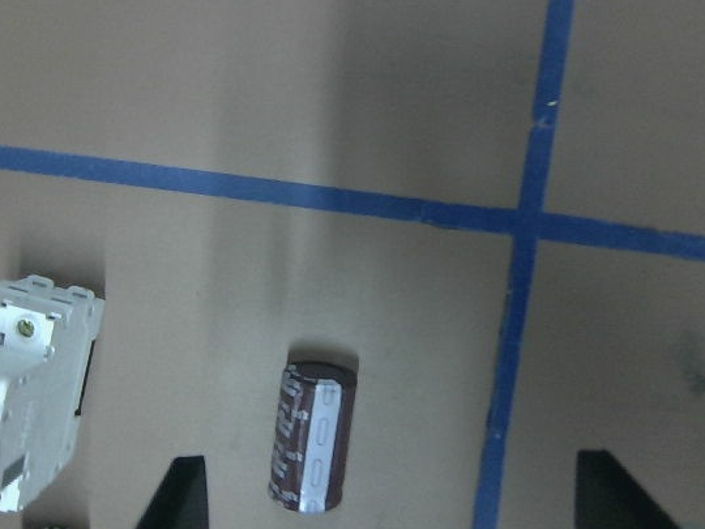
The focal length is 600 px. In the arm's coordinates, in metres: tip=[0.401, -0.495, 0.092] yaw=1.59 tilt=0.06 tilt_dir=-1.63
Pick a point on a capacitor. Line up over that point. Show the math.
Capacitor: pixel (316, 391)
Where the gripper would land: (381, 364)
Error right in the image ≈ -0.025 m
Error up in the image ≈ -0.003 m
Image right, in the arm's axes = (cos(yaw), sin(yaw)) = (cos(1.59), sin(1.59)) = (-0.019, 1.000)
Image up, in the arm's axes = (-sin(yaw), cos(yaw)) = (-1.000, -0.019)
Move = error right * image right + error up * image up = -0.025 * (-0.019, 1.000) + (-0.003) * (-1.000, -0.019) = (0.003, -0.025) m
Target = tip + move = (0.401, -0.495) + (0.003, -0.025) = (0.404, -0.520) m
Length of the move = sqrt(0.003^2 + (-0.025)^2) = 0.025 m
Lined up already (within 0.02 m)? 0.025 >= 0.02, so no
